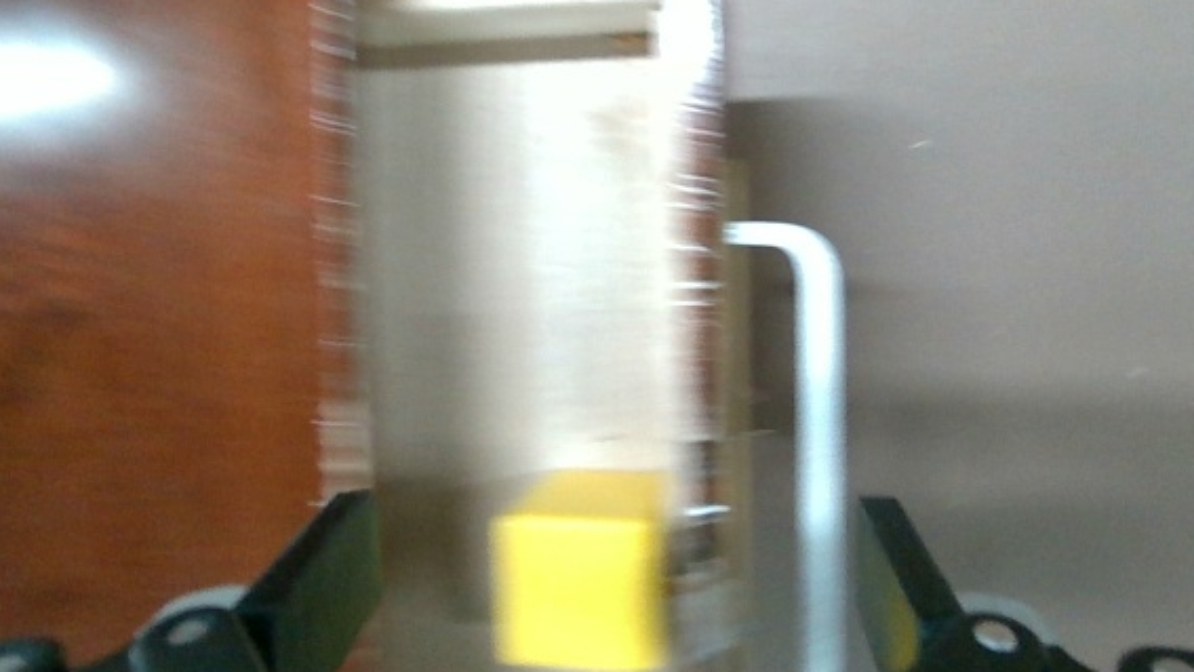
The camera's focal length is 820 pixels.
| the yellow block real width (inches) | 2.0 |
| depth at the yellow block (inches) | 9.0 |
